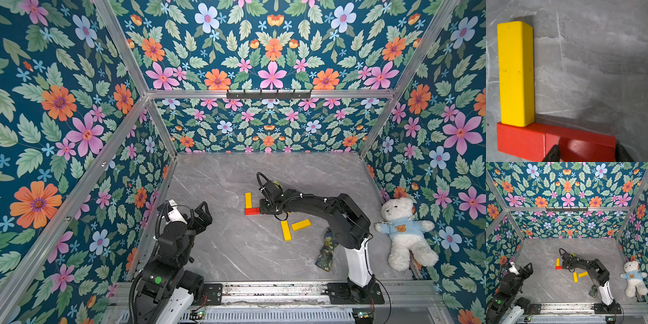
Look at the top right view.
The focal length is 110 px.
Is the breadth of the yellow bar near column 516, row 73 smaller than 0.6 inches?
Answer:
no
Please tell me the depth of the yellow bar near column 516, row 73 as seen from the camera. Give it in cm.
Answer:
about 10 centimetres
